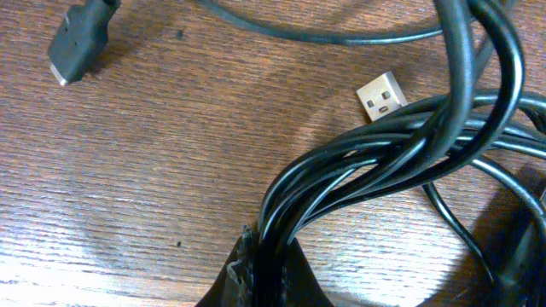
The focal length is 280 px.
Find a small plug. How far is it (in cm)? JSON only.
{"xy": [80, 39], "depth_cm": 8.8}
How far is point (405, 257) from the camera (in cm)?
10.2
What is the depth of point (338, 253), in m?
0.10
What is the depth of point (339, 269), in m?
0.10
